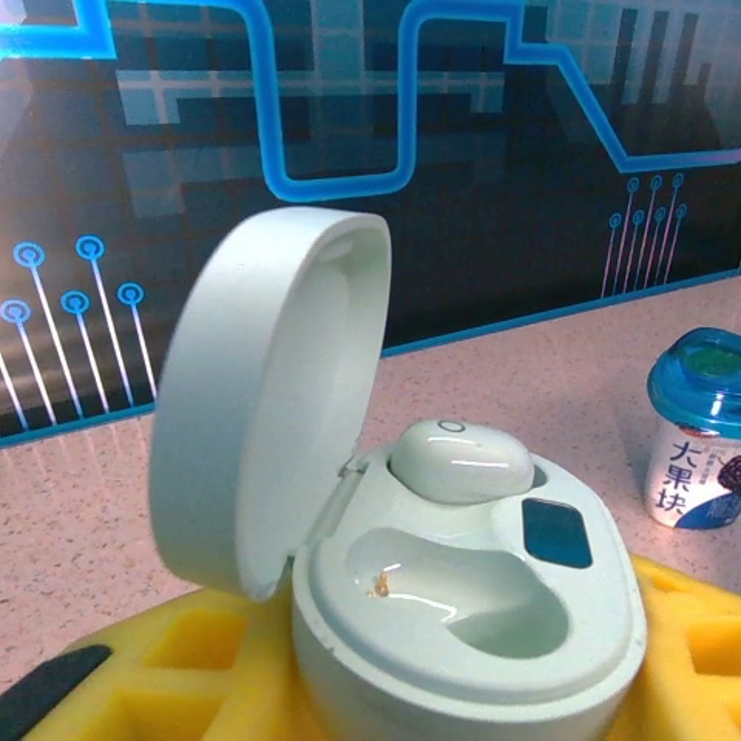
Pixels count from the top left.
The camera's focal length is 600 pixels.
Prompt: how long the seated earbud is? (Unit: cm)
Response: 2.0

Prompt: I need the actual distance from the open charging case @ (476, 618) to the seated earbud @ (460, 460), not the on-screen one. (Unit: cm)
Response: 2.1

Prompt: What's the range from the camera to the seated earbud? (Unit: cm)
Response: 8.1

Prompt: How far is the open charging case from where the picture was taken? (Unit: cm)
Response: 6.6

